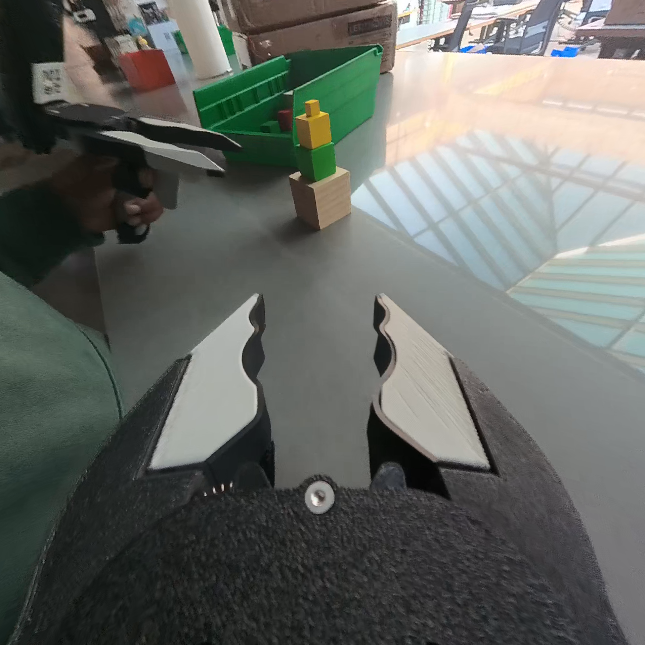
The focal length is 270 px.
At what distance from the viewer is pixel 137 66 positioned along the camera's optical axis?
1.059 metres

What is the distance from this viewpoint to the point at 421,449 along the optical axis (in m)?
0.064

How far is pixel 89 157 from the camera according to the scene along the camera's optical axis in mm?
266

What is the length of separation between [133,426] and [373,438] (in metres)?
0.065

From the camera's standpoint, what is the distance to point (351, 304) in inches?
9.72

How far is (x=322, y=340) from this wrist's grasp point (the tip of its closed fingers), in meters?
0.080

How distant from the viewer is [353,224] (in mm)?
326

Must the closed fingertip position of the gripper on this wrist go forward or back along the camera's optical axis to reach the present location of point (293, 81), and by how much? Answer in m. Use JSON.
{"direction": "forward", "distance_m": 0.444}

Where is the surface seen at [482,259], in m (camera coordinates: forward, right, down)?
(0.261, 0.155, -0.061)

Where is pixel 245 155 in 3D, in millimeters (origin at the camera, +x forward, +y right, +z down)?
(475, -135, -294)

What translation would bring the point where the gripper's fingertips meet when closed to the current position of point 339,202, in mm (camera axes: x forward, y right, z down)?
(169, 20, -128)

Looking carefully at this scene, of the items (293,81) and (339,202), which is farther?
(293,81)

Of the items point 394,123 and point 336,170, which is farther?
point 394,123

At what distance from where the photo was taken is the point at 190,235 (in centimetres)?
36.0

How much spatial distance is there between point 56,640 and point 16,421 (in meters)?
0.155

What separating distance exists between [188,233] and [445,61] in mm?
911

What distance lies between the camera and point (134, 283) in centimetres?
30.9

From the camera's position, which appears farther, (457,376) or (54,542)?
(457,376)

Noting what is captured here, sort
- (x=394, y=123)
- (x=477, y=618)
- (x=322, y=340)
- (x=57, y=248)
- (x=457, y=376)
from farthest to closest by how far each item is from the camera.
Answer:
(x=394, y=123) → (x=57, y=248) → (x=322, y=340) → (x=457, y=376) → (x=477, y=618)

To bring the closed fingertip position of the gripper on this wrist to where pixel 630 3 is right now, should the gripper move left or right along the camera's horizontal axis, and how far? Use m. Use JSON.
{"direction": "right", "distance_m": 1.706}

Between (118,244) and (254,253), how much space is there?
20.7cm

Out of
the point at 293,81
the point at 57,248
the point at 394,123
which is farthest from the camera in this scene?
the point at 293,81

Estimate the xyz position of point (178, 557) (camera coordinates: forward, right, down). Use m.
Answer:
(0.044, -0.023, 0.038)

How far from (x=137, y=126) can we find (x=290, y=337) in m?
0.273

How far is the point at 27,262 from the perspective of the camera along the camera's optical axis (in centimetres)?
27.1

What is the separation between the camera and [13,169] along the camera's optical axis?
2.995 metres

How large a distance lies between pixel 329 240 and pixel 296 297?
9.3cm
